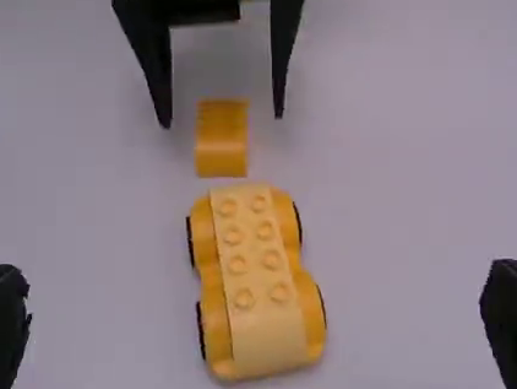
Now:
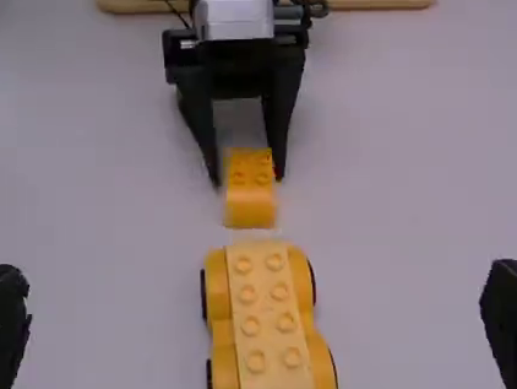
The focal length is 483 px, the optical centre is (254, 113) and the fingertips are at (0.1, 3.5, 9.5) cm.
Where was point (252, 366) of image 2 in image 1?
[241, 302]
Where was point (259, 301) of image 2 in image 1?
[244, 241]
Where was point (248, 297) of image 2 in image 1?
[233, 238]
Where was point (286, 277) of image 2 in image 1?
[270, 216]
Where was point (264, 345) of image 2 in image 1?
[251, 282]
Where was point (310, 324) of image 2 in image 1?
[296, 261]
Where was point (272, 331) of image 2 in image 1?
[259, 269]
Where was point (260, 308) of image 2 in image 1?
[246, 248]
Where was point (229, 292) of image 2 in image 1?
[215, 235]
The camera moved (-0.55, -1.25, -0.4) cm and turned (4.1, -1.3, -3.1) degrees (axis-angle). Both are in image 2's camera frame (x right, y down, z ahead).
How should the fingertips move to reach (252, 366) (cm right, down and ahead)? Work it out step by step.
Same point in image 1: (241, 302)
Lens distortion: small
Corrected for the turn = (241, 302) rotated by (-4.1, 1.3, 3.1) degrees = (240, 342)
Shift in y = 342 − 366 = -24 px
Pixels from centre = 342 − 113 = 229 px
Depth = (focal length × move down − pixels from centre × move ahead) ÷ shift = (483 × (-1.25) − 229 × (-0.4)) ÷ (-24) = (-603.75 − (-91.6)) ÷ (-24) = -512.15 ÷ (-24) = 21.3 cm
Right of the camera = (x − centre x) × depth ÷ focal length = (252 − 254) × 21.3 ÷ 483 = -0.1 cm
Down from the camera = (y − centre y) × depth ÷ focal length = (366 − 113) × 21.3 ÷ 483 = 11.2 cm
Offset = (right, down, depth) − fingertips = (-0.1, 11.2, 21.3) − (0.1, 3.5, 9.5) = (-0.2, 7.7, 11.8) cm
Between the fingers? no
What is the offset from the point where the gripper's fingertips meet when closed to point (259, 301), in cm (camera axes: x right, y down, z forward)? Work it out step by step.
Same point in image 1: (244, 241)
Lens distortion: small
Corrected for the turn = (244, 241) rotated by (-4.1, 1.3, 3.1) degrees = (247, 278)
Shift in y = 278 − 301 = -23 px
Pixels from centre = 278 − 113 = 165 px
Depth = (focal length × move down − pixels from centre × move ahead) ÷ shift = (483 × (-1.25) − 165 × (-0.4)) ÷ (-23) = (-603.75 − (-66)) ÷ (-23) = -537.75 ÷ (-23) = 23.4 cm
Right of the camera = (x − centre x) × depth ÷ focal length = (259 − 254) × 23.4 ÷ 483 = 0.2 cm
Down from the camera = (y − centre y) × depth ÷ focal length = (301 − 113) × 23.4 ÷ 483 = 9.1 cm
Offset = (right, down, depth) − fingertips = (0.2, 9.1, 23.4) − (0.1, 3.5, 9.5) = (0.1, 5.6, 13.9) cm
Between the fingers? no
